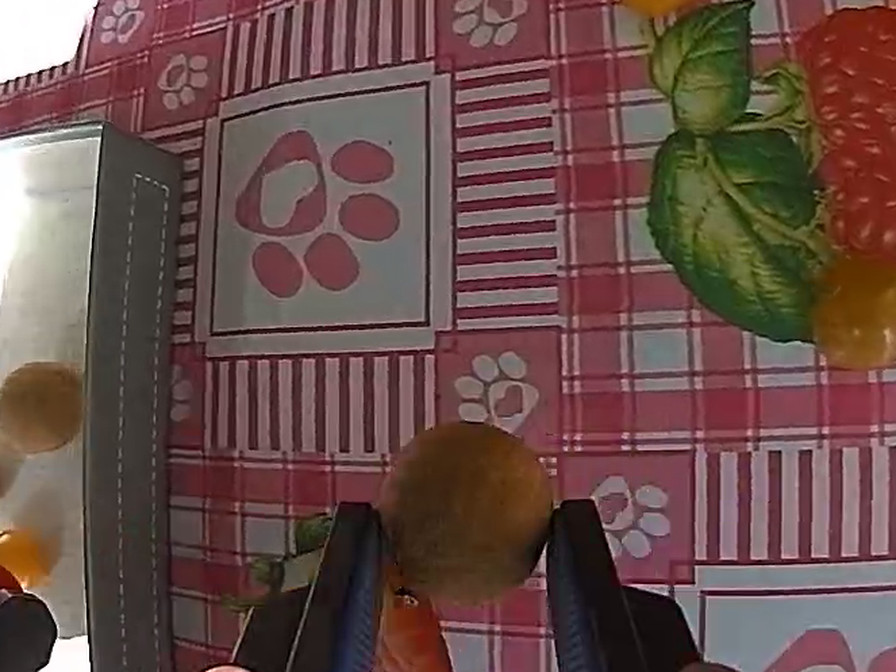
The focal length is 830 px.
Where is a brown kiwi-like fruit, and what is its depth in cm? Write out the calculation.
Location: (469, 510)
Opposite edges: (431, 601), (494, 427)
Apparent size = √((494 − 431)² + (601 − 427)²) = 185 px
Actual size ≈ 2.8 cm
Distance = focal length × actual size ÷ apparent size = 830 × 2.8 ÷ 185 = 12.6 cm
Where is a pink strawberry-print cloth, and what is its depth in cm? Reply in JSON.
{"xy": [753, 156], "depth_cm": 17.3}
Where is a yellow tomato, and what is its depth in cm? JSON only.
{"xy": [868, 311], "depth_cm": 14.6}
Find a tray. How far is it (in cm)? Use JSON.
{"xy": [131, 345], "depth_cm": 20.3}
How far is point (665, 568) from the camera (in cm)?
17.0
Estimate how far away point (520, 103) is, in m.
0.194
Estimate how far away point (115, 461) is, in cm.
19.5
